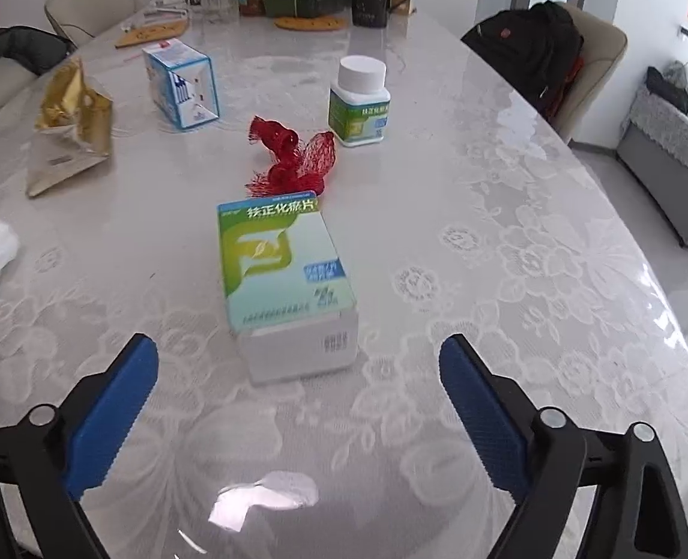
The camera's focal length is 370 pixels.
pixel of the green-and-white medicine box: x=287, y=277
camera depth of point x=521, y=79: 0.72 m
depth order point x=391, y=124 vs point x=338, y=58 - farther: point x=338, y=58
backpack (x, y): x=526, y=41
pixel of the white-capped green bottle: x=360, y=102
